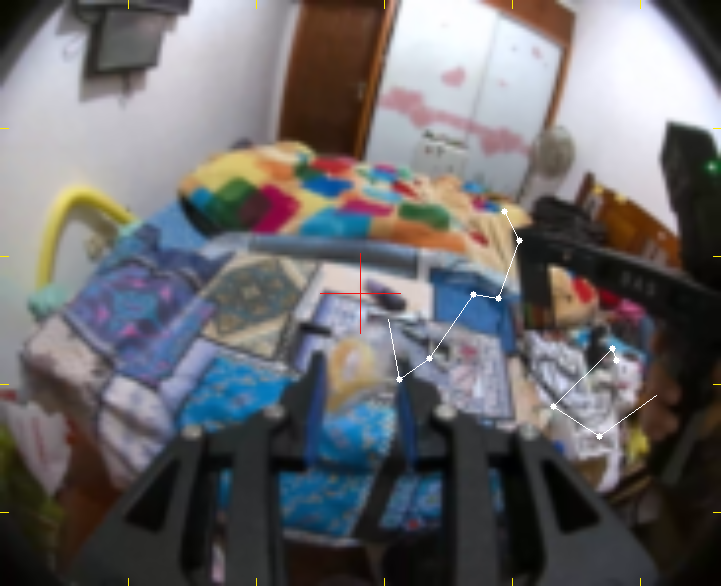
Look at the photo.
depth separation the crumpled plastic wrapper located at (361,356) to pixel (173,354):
7.2 in
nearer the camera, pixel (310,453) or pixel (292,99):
Pixel (310,453)
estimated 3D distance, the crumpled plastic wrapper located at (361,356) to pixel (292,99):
112.9 in
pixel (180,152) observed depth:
46.5 in
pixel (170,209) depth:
23.2 in
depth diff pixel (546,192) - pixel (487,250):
41.0 in
